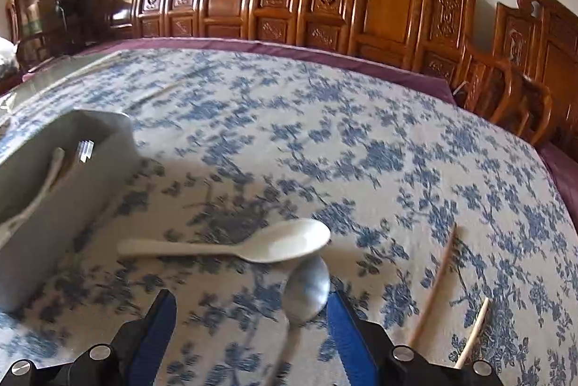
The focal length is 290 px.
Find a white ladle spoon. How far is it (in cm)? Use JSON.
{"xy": [285, 240], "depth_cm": 19.9}
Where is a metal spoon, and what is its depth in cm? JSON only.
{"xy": [306, 289], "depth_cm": 18.6}
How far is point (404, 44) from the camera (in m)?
0.832
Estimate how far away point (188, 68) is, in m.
0.486
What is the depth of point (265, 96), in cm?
38.6
